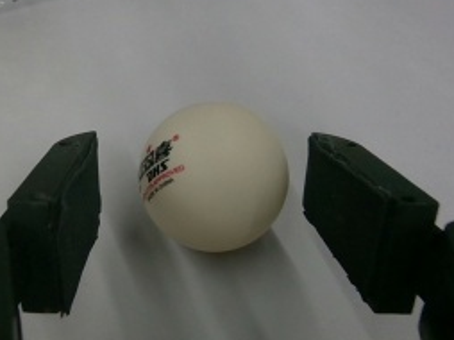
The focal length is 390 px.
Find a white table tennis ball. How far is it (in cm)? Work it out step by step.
Location: (215, 176)
Endpoints: (138, 178), (288, 178)
Size in the image = 288 - 138 = 150 px
Real size ≈ 3.7 cm
Depth = focal length * real size / size in the image = 390 * 3.7 / 150 = 9.6 cm
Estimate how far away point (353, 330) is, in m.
0.107
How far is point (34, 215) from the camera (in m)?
0.064
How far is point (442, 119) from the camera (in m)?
0.142
